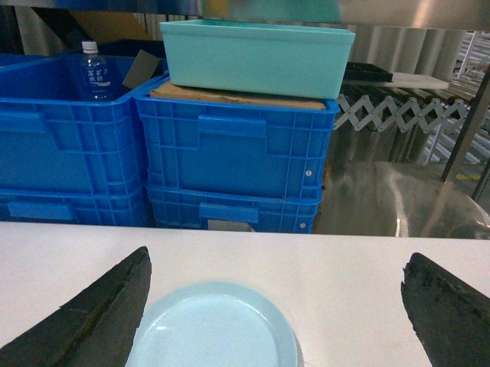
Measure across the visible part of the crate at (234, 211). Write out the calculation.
Real size ≈ 29.3 cm
Endpoints: (153, 206), (314, 217)
Apparent size = sqrt((314 - 153)^2 + (217 - 206)^2) = 161 px
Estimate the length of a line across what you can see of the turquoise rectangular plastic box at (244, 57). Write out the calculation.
Real size ≈ 29.6 cm
Endpoints: (166, 52), (345, 64)
Apparent size = sqrt((345 - 166)^2 + (64 - 52)^2) = 179 px
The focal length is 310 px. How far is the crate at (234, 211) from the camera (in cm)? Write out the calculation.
Depth = focal length * real size / apparent size = 310 * 29.3 / 161 = 56.4 cm
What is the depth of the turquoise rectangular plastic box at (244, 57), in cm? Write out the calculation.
Depth = focal length * real size / apparent size = 310 * 29.6 / 179 = 51.3 cm
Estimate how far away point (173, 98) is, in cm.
49.3
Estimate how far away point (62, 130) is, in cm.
45.1
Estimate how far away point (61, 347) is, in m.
0.061
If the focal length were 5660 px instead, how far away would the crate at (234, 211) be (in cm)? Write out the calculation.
Depth = focal length * real size / apparent size = 5660 * 29.3 / 161 = 1030.0 cm
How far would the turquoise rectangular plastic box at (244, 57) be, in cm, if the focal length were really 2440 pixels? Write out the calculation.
Depth = focal length * real size / apparent size = 2440 * 29.6 / 179 = 403.5 cm
